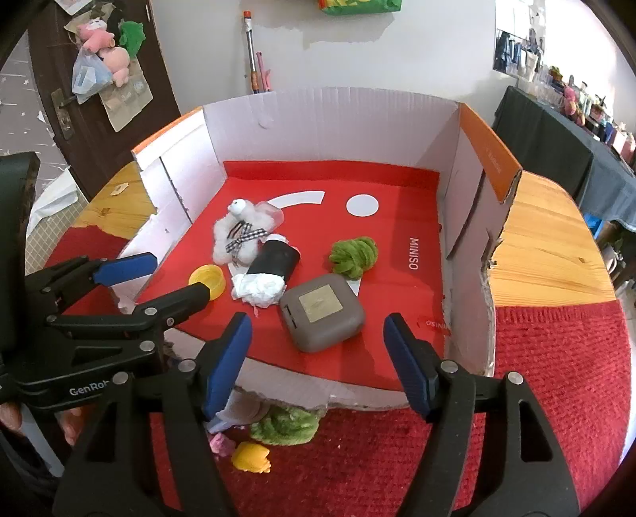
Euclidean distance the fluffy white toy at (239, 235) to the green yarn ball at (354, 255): 3.9 in
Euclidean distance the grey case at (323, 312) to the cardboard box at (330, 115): 7.2 in
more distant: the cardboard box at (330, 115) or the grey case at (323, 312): the cardboard box
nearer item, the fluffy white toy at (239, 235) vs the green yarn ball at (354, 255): the green yarn ball
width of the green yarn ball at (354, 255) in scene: 1.4 in
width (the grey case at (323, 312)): 1.9 in
